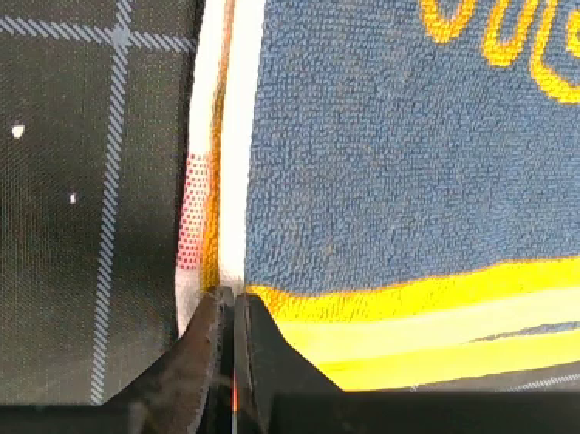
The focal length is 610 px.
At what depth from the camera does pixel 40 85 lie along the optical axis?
118 millimetres

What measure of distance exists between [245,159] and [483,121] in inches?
2.65

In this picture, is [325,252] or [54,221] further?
[325,252]

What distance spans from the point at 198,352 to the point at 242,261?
0.140 feet

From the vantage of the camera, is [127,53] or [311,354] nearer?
[127,53]

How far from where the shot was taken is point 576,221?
0.20m

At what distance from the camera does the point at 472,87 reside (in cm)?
15.7

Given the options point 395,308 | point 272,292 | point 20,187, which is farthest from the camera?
point 395,308

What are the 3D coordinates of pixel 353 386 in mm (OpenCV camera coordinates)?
(18, 50, 178)

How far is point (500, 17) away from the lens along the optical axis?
0.502 feet

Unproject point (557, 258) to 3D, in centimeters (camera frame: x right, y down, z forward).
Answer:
(8.5, 1.3, 19.8)

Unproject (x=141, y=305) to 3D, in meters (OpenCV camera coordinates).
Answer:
(-0.036, 0.021, 0.144)

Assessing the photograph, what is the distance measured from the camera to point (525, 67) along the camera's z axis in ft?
0.53

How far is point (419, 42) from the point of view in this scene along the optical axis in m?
0.14

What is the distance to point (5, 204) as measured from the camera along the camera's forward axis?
0.399ft

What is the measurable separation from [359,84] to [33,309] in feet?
0.30

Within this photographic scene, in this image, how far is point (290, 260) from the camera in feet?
0.49

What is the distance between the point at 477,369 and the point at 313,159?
0.11 meters

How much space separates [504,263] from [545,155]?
0.110 feet

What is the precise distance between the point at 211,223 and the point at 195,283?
0.02 meters

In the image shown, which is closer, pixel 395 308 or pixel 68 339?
pixel 68 339

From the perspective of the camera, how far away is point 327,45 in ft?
0.44

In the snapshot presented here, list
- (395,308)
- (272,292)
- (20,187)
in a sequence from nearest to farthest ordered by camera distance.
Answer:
(20,187)
(272,292)
(395,308)
